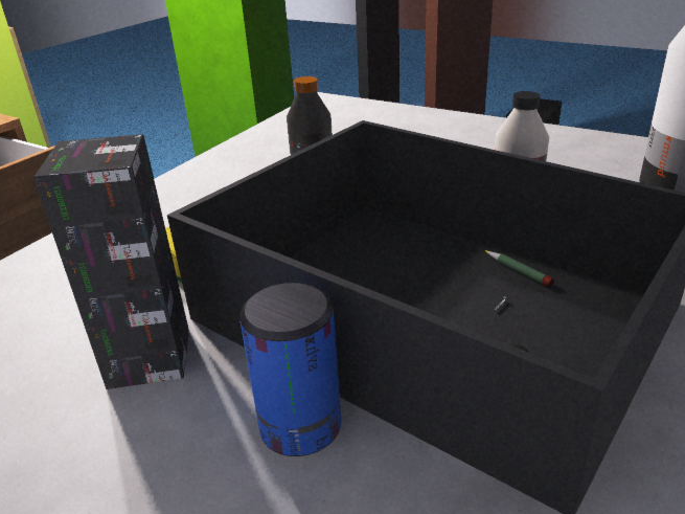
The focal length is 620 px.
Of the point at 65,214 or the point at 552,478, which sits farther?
the point at 65,214

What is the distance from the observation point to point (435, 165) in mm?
719

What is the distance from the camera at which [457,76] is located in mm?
2198

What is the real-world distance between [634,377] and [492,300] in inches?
7.24

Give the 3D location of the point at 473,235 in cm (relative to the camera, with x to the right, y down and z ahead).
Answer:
(15.7, -2.6, 72.9)

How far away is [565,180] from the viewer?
0.62m

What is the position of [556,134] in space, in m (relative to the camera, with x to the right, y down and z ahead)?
(0.362, -0.207, 1.020)

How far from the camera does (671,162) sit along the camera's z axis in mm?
594

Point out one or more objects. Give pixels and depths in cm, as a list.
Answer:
- box [116, 257]: 48.9 cm
- can [293, 367]: 42.7 cm
- pen [523, 269]: 65.9 cm

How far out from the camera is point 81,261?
48.6cm

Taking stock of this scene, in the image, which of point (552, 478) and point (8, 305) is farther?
point (8, 305)

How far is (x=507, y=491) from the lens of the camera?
0.44m

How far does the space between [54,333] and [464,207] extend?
1.506 ft

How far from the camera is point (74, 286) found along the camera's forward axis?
1.630 feet

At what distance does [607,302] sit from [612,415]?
21.9 cm

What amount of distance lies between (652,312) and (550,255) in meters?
0.24

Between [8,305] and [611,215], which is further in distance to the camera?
[8,305]

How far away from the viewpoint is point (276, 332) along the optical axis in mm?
415
